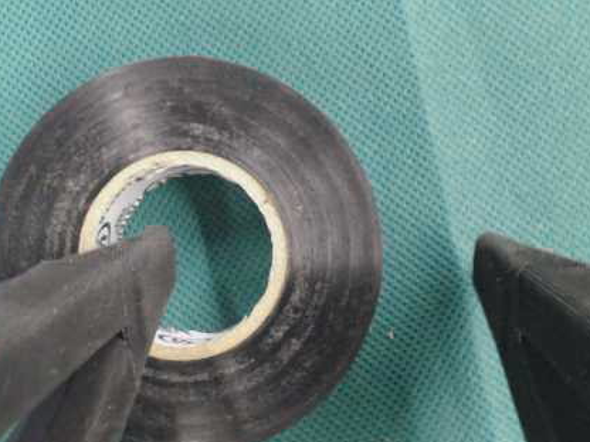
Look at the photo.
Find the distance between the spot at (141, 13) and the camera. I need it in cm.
Estimated at 18.1 cm.
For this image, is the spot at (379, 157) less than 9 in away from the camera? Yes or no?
yes
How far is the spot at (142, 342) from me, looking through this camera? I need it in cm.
About 15.8 cm.
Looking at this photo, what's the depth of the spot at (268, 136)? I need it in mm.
The camera is 160 mm from the spot at (268, 136).
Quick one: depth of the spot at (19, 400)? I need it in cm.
Maybe 10.5 cm.
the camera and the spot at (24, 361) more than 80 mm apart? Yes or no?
yes
